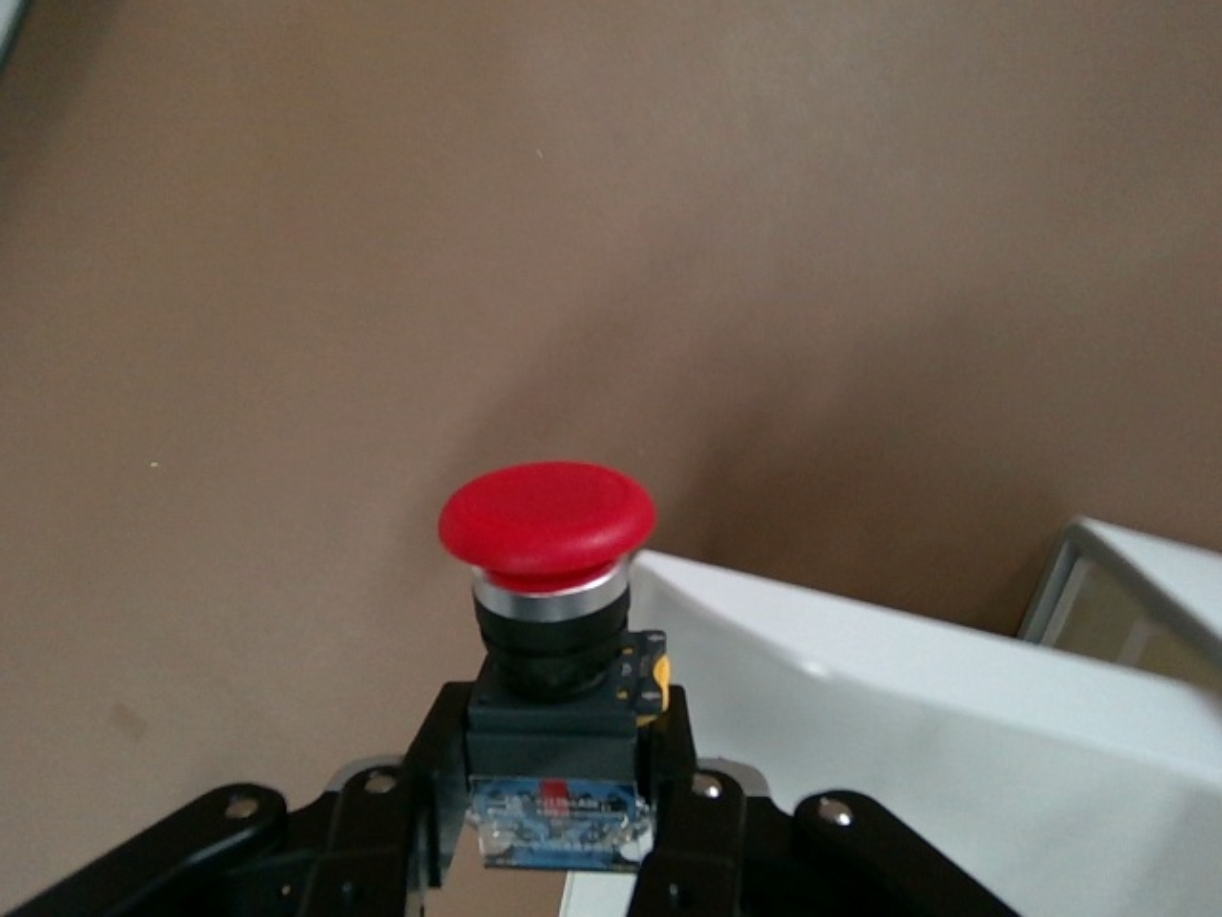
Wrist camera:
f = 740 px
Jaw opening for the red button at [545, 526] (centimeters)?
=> 3.9cm.
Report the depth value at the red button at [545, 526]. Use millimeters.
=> 130mm.
